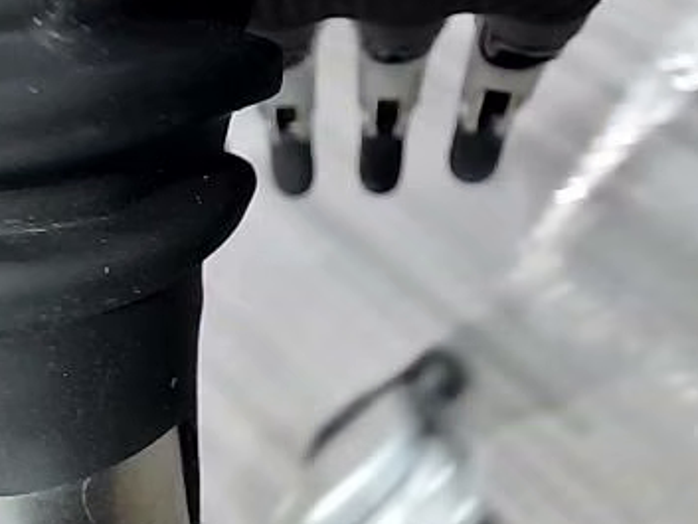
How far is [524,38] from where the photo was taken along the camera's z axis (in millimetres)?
117

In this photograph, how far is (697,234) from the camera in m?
0.588

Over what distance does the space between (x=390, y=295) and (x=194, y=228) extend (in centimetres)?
56.2

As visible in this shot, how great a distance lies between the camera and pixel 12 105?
49mm

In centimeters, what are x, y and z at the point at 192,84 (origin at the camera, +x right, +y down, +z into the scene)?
(-1.5, -1.7, 5.7)

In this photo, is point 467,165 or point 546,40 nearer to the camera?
point 546,40

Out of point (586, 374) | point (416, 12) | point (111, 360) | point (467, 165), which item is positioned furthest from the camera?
point (586, 374)

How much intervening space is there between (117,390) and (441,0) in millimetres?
76

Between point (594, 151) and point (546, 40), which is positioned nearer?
point (546, 40)

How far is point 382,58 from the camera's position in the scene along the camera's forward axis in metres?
0.137

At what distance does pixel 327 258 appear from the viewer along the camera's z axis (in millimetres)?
630

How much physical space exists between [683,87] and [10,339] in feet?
2.186

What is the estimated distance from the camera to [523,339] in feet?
1.971

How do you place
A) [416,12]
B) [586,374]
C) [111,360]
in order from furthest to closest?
[586,374] → [416,12] → [111,360]

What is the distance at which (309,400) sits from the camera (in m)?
0.617

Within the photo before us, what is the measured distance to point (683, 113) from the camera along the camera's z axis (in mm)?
596

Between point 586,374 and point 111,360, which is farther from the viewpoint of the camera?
point 586,374

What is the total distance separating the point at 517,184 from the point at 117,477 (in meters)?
0.576

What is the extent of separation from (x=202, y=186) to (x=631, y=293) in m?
0.596

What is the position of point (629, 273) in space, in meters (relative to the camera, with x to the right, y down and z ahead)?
(0.263, 0.011, 0.592)

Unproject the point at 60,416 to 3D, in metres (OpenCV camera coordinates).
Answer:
(-0.034, 0.018, 0.068)

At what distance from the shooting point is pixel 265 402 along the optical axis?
2.040ft

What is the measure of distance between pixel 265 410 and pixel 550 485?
28.5 centimetres
